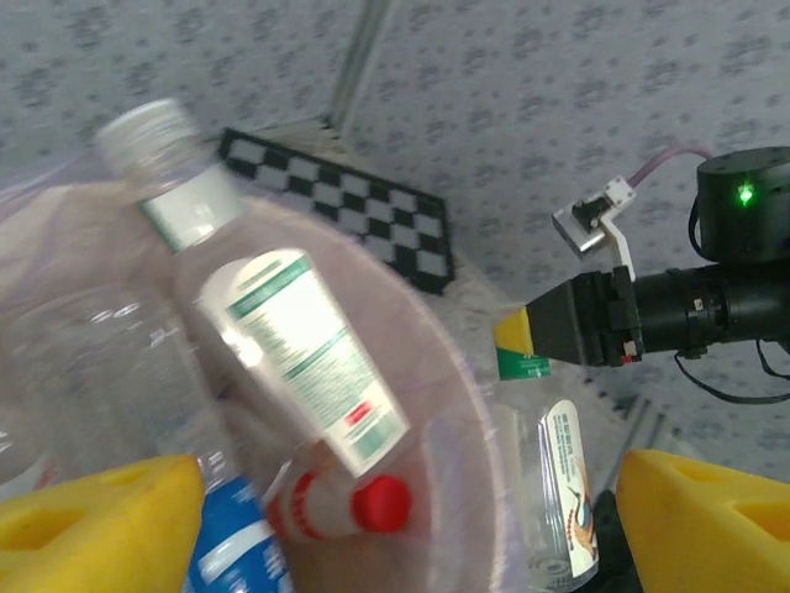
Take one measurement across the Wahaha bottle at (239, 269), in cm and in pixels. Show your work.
True size ~ 19.1 cm
Edges: (152, 103), (343, 466)
Size in pixels = sqrt((343 - 152)**2 + (466 - 103)**2) = 410 px
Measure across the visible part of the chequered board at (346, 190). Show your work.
True size ~ 32.0 cm
Edges: (268, 141), (451, 258)
Size in pixels = sqrt((451 - 268)**2 + (258 - 141)**2) = 217 px
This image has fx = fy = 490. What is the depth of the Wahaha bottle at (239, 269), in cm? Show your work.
Depth = focal length * true size / size in pixels = 490 * 19.1 / 410 = 22.8 cm
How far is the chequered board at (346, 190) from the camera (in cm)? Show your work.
Depth = focal length * true size / size in pixels = 490 * 32.0 / 217 = 72.3 cm
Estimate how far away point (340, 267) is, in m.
0.266
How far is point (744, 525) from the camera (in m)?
0.062
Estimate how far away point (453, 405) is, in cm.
24.3
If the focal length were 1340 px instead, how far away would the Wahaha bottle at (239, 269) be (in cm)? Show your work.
Depth = focal length * true size / size in pixels = 1340 * 19.1 / 410 = 62.4 cm
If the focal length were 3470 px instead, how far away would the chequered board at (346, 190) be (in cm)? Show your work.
Depth = focal length * true size / size in pixels = 3470 * 32.0 / 217 = 511.7 cm
